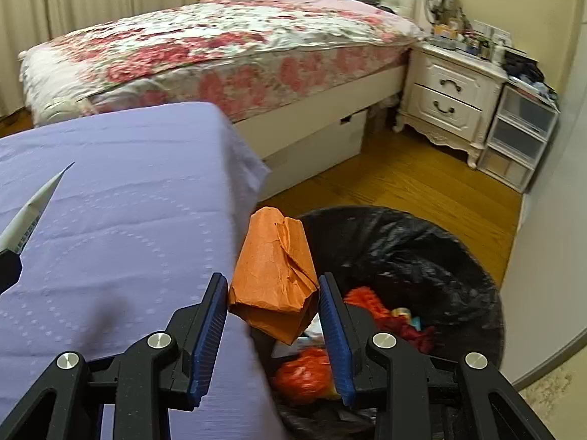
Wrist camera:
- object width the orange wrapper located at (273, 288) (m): 0.033
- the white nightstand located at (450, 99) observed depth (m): 1.363
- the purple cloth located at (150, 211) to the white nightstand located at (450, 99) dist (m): 1.612
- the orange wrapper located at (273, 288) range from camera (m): 0.110
